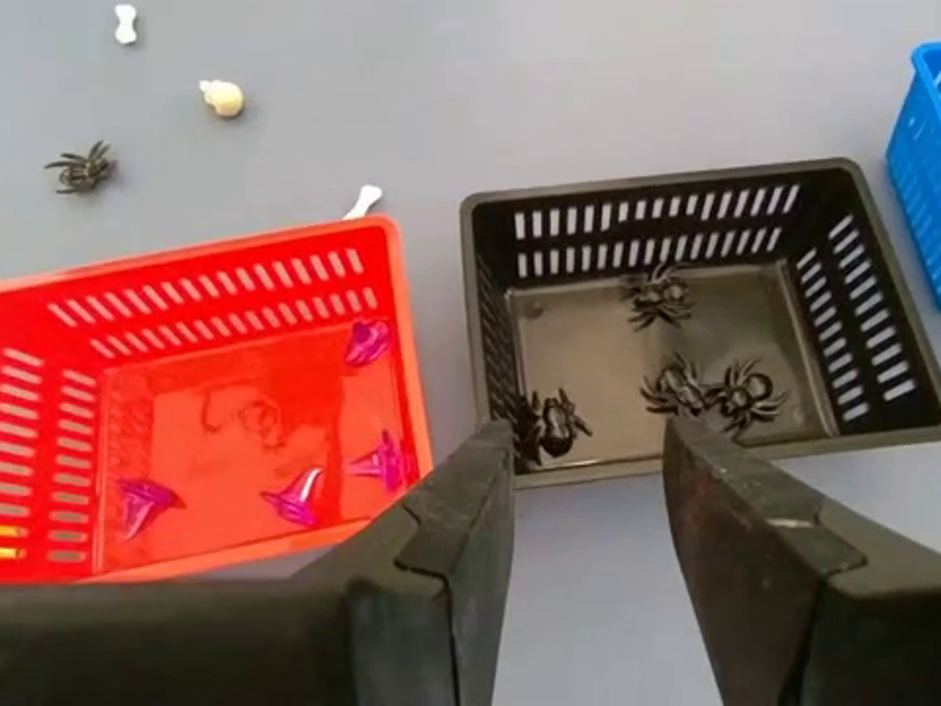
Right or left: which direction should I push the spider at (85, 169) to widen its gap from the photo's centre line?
left
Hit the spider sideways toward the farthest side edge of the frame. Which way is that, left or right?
right
